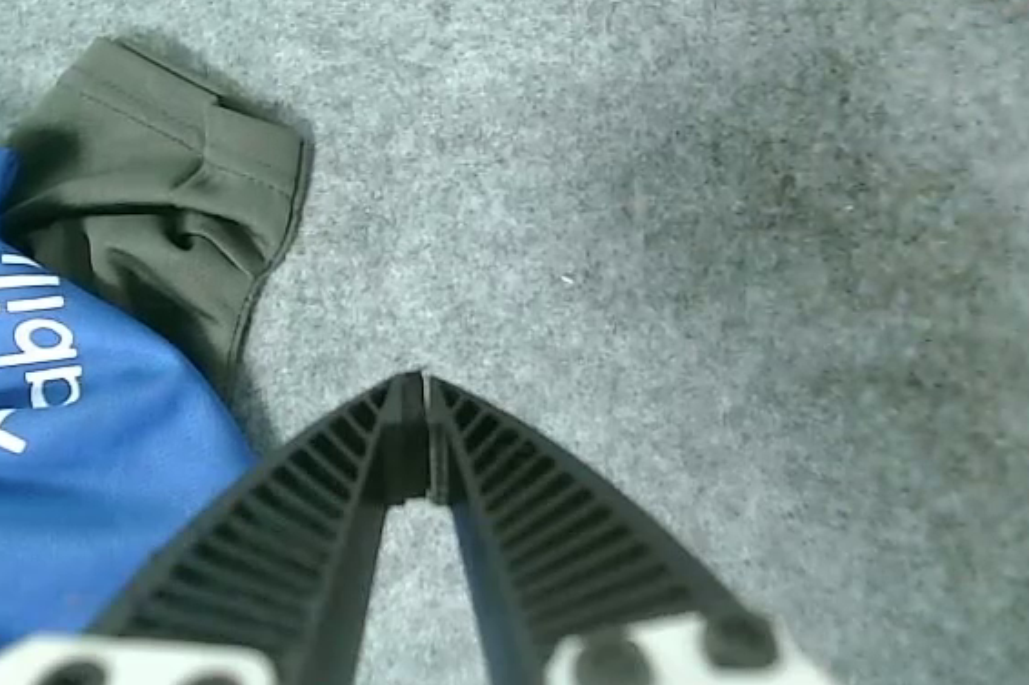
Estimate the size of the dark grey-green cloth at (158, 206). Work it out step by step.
Physical span ≈ 8.5 cm
Endpoints: (17, 129), (270, 268)
Span in pixels = √((270 - 17)² + (268 - 129)²) = 289 px
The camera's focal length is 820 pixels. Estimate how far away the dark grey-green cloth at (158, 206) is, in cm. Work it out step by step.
Depth = focal length · physical span / span in pixels = 820 · 8.5 / 289 = 24.1 cm
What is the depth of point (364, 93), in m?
0.233
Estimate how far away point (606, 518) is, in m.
0.090
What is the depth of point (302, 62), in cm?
23.6
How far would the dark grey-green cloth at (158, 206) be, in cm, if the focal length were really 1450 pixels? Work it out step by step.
Depth = focal length · physical span / span in pixels = 1450 · 8.5 / 289 = 42.6 cm
